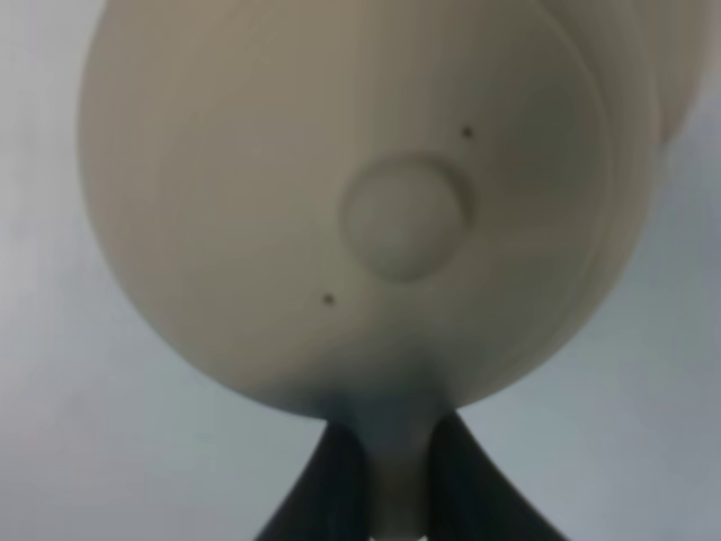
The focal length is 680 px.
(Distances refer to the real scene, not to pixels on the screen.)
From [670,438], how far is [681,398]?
16 mm

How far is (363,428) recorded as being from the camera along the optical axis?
11.1 cm

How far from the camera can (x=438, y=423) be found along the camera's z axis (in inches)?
4.34

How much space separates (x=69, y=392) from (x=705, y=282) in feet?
0.697

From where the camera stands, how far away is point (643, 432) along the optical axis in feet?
0.812

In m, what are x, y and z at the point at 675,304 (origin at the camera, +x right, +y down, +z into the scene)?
(0.111, 0.010, 0.239)

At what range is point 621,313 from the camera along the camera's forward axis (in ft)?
0.769

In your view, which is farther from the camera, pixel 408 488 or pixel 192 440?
pixel 192 440

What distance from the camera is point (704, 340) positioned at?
0.245 m

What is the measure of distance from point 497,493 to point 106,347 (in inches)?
5.73

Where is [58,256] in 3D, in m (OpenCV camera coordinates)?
(-0.084, -0.005, 0.192)

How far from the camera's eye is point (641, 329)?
23.8 cm

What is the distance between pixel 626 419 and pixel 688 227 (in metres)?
0.071

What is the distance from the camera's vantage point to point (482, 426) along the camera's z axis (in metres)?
0.231

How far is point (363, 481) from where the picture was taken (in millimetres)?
101

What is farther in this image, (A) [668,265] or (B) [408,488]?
(A) [668,265]

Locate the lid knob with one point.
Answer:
[402,218]

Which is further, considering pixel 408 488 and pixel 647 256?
pixel 647 256
